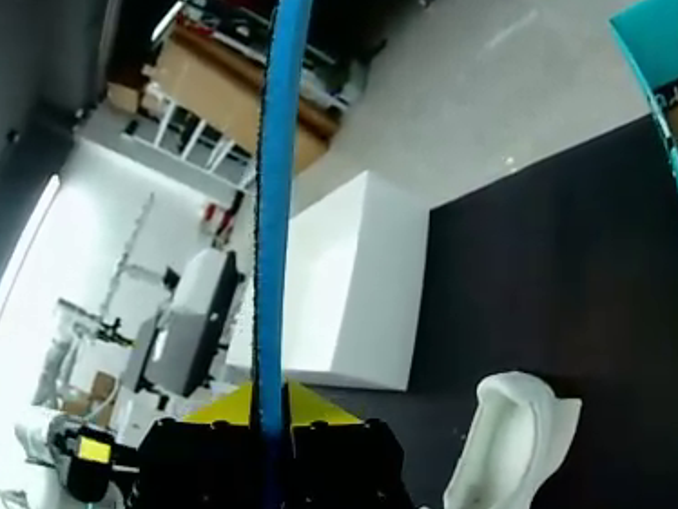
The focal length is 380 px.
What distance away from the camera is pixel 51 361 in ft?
3.93

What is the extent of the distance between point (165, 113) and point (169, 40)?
1445 millimetres

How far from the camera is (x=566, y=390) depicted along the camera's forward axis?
0.34 meters

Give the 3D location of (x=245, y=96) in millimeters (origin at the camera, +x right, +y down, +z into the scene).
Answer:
(-764, -1356, 3022)

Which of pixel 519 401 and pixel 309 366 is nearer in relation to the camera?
pixel 519 401

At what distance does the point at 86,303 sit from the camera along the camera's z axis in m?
3.85

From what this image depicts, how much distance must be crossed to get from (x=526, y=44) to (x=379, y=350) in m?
1.91

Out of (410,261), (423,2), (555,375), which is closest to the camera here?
(555,375)

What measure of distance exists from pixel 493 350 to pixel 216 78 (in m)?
3.19

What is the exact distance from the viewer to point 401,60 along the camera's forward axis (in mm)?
2801

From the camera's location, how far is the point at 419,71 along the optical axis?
2486 millimetres

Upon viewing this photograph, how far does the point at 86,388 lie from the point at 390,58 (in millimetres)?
4606

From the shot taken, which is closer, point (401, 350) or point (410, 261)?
point (401, 350)

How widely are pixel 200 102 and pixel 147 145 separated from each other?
1.83 m

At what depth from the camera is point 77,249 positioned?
3903 millimetres

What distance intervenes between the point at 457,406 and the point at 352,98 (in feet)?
10.46

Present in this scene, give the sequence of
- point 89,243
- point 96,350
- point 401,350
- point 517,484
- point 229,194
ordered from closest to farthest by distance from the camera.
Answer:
1. point 517,484
2. point 401,350
3. point 96,350
4. point 89,243
5. point 229,194

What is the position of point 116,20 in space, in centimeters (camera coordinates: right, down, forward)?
(-229.6, -258.1, 308.5)

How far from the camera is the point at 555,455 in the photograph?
0.30m

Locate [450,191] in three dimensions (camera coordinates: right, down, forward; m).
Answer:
(0.550, -0.302, 1.803)

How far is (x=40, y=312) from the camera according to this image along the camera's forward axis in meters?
3.50

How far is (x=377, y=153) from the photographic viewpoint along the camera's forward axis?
8.429ft

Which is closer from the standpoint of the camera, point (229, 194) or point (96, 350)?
point (96, 350)
